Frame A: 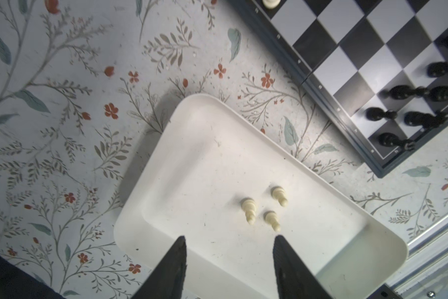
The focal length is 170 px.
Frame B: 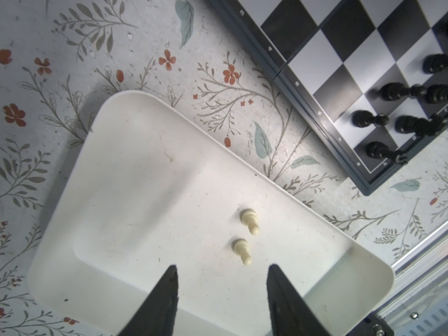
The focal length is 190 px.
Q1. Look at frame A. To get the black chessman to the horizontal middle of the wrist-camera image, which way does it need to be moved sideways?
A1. left

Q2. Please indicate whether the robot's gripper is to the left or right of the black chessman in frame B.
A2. left

